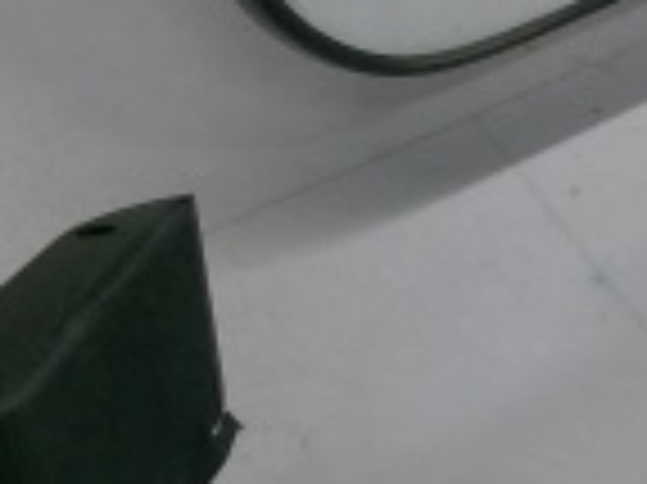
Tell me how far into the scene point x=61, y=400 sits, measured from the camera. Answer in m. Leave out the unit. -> 0.077
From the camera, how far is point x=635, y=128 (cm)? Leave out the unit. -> 19.3
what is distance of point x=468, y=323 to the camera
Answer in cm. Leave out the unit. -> 16.9
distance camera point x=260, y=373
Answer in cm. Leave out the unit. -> 16.5
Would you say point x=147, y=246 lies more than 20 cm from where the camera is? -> No.
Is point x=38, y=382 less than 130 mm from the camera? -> Yes.
